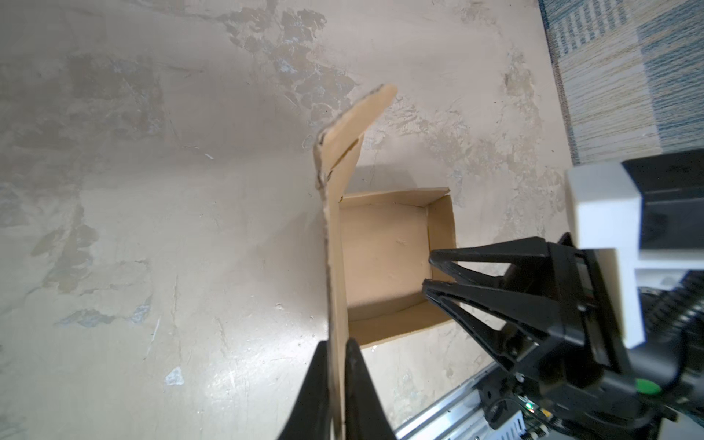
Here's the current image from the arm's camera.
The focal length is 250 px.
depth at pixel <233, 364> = 27cm
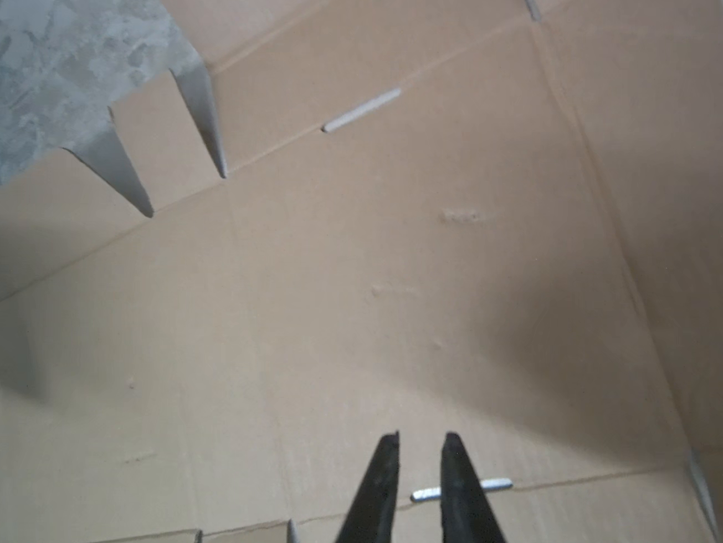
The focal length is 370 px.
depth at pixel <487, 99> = 13cm
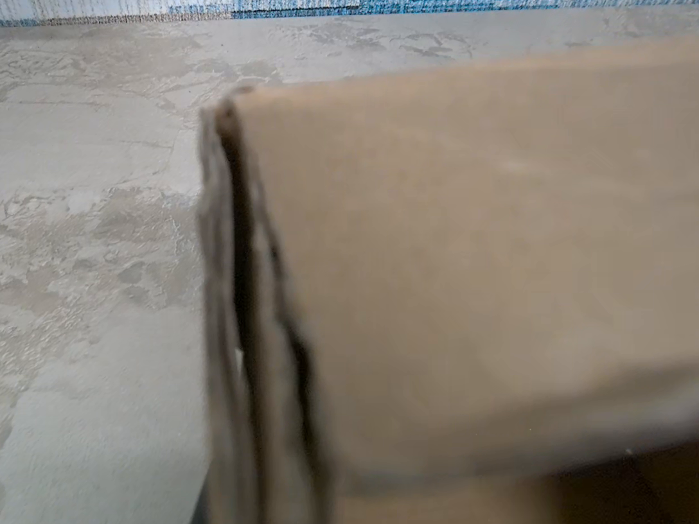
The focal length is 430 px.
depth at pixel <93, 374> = 17cm
